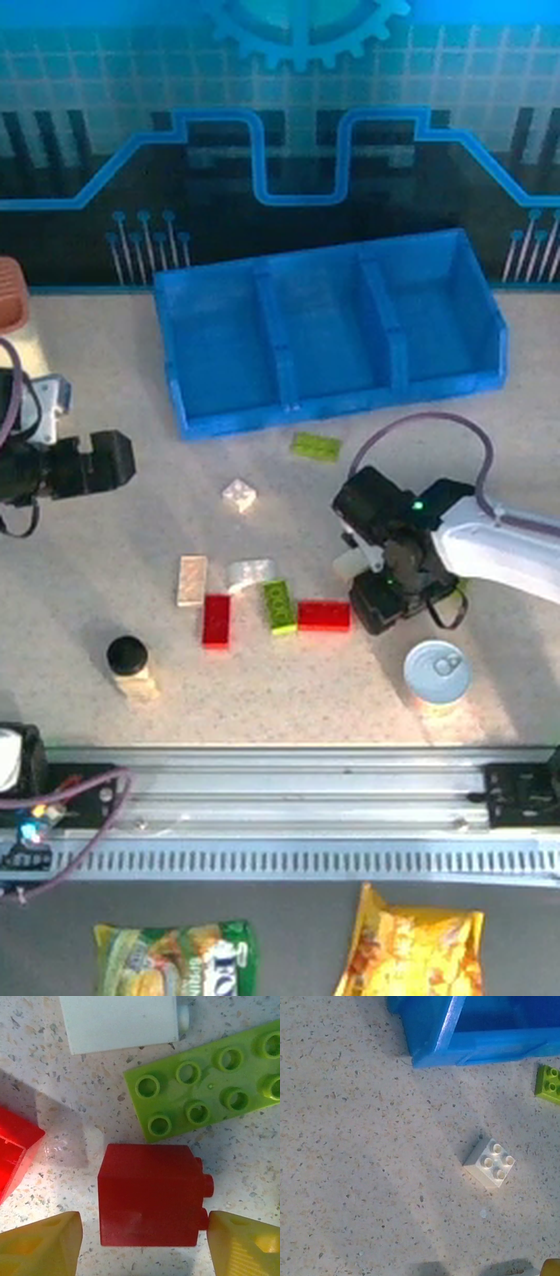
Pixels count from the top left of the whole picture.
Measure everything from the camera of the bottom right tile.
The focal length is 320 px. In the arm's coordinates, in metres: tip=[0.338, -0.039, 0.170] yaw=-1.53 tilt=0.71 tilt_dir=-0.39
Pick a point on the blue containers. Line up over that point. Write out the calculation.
Blue containers: at (482, 1010)
Spot straight below the gripper: (307, 1234)
Offset right in the image ~ 0.160 m
Offset up in the image ~ 0.214 m
Image right, in the arm's axes = (cos(yaw), sin(yaw)) = (cos(-1.53), sin(-1.53)) = (0.041, -0.999)
Image up, in the arm's axes = (-sin(yaw), cos(yaw)) = (0.999, 0.041)
Move = offset right * image right + offset up * image up = 0.160 * (0.041, -0.999) + 0.214 * (0.999, 0.041) = (0.220, -0.151) m
New position = tip + move = (0.338, -0.039) + (0.220, -0.151) = (0.558, -0.190) m
Distance to move = sqrt(0.220**2 + (-0.151)**2) = 0.267 m
Lined up before moving (within 0.02 m)? 0.267 >= 0.02, so no
